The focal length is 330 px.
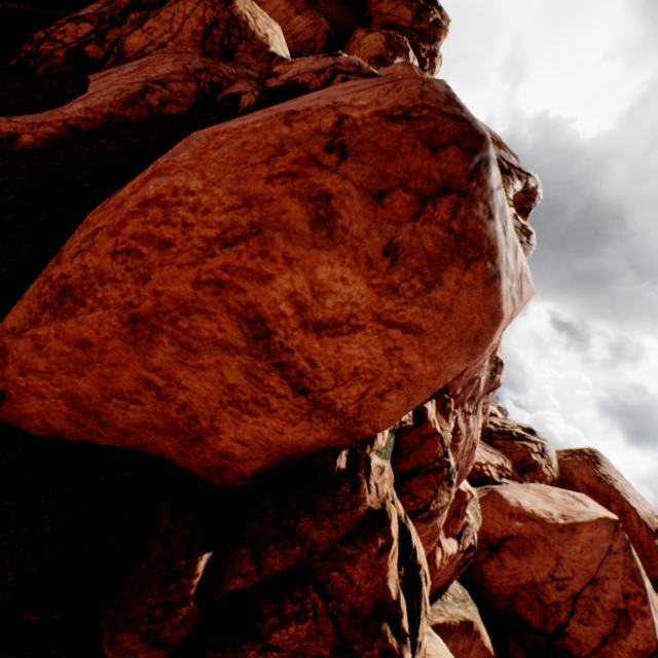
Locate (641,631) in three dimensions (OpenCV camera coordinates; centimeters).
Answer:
(2293, 2225, 2417)

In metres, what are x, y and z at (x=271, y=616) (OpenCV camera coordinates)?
(-0.51, 2.58, 2.96)

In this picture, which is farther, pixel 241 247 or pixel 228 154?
pixel 228 154

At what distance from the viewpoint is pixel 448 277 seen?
2.57m

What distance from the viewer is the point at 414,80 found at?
2.43 meters

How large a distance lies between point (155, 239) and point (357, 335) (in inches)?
68.5

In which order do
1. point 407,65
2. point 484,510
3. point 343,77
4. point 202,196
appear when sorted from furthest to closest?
point 484,510, point 407,65, point 343,77, point 202,196

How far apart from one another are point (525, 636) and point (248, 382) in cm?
3596

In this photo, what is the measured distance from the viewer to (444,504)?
5750 millimetres

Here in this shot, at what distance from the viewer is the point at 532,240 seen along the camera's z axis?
295 inches

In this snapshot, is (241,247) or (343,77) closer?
(241,247)

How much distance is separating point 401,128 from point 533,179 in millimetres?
8450

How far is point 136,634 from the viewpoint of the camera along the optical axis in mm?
2395

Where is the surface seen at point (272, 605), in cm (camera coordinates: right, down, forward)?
(-51, 251, 299)

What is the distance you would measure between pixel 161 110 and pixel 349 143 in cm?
471

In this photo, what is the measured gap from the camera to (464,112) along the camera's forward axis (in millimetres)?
2355

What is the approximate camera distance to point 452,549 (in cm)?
1684

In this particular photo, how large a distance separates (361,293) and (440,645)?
20.1 m

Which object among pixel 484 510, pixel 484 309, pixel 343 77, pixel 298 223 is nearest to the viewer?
pixel 298 223

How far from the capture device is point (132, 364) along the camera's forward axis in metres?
2.67

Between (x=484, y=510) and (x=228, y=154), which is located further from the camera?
(x=484, y=510)

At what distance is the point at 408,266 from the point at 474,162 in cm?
82

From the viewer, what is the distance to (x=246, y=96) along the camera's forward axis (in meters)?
5.43
